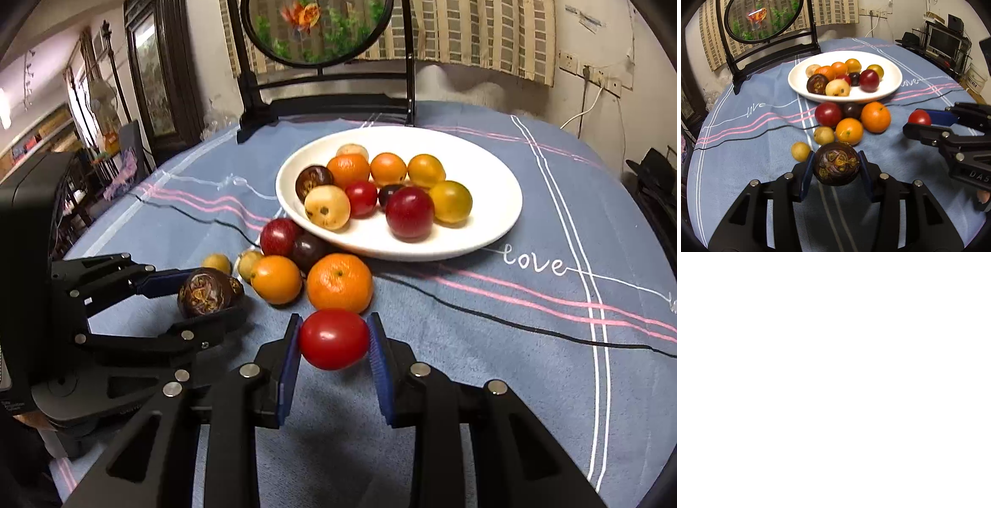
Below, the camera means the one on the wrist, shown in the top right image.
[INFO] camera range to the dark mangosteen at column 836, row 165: 4 inches
